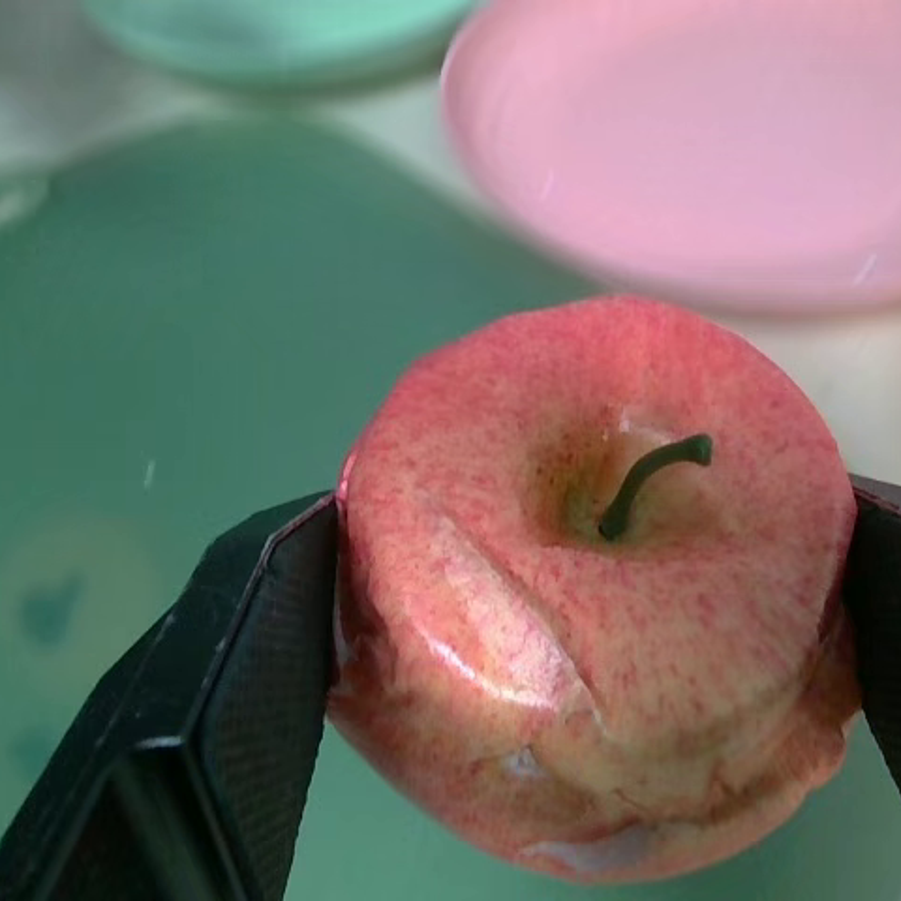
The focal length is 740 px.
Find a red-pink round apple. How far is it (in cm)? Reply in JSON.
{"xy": [614, 708], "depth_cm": 7.0}
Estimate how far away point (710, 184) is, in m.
0.247
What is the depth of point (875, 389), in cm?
20.0
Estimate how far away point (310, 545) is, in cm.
8.2
